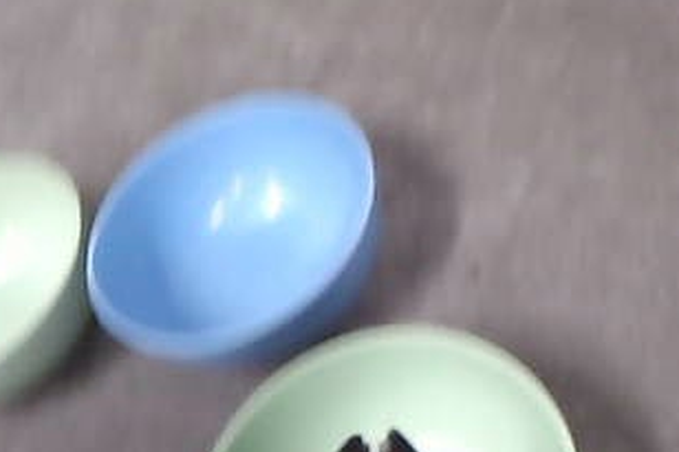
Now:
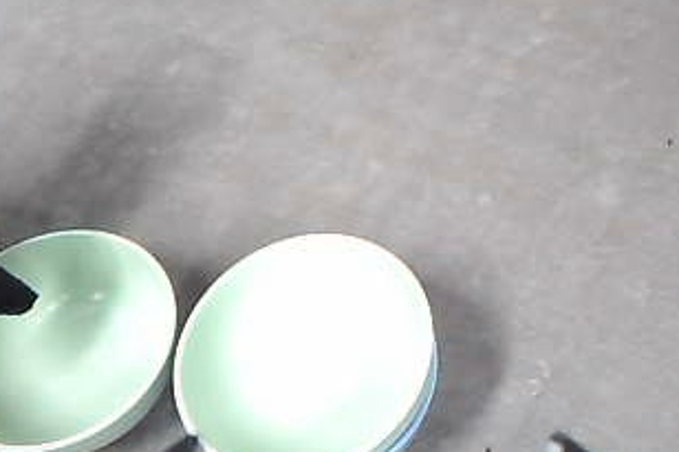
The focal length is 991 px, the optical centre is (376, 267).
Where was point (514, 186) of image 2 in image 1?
[455, 10]
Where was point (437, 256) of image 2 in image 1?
[382, 98]
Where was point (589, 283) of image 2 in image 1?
[558, 72]
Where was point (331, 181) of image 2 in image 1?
[258, 71]
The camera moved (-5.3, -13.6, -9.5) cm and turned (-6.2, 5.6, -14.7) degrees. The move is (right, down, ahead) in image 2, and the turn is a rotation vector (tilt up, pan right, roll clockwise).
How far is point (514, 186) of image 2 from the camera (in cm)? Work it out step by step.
In image 1: (455, 10)
Lens distortion: small
Corrected for the turn = (455, 10) rotated by (6.2, -5.6, 14.7) degrees = (438, -88)
Parallax in y = -88 - 186 = -274 px
Pixels from centre = -88 - 267 = -355 px
Depth = (focal length × move down - pixels from centre × move ahead) / parallax = (991 × (-13.6) - (-355) × (-9.5)) / (-274) = (-13477.6 - 3372.5) / (-274) = -16850.1 / (-274) = 61.5 cm
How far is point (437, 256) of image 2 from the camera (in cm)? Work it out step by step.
In image 1: (382, 98)
Lens distortion: small
Corrected for the turn = (382, 98) rotated by (6.2, -5.6, 14.7) degrees = (343, -19)
Parallax in y = -19 - 256 = -275 px
Pixels from centre = -19 - 267 = -286 px
Depth = (focal length × move down - pixels from centre × move ahead) / parallax = (991 × (-13.6) - (-286) × (-9.5)) / (-275) = (-13477.6 - 2717) / (-275) = -16194.6 / (-275) = 58.9 cm
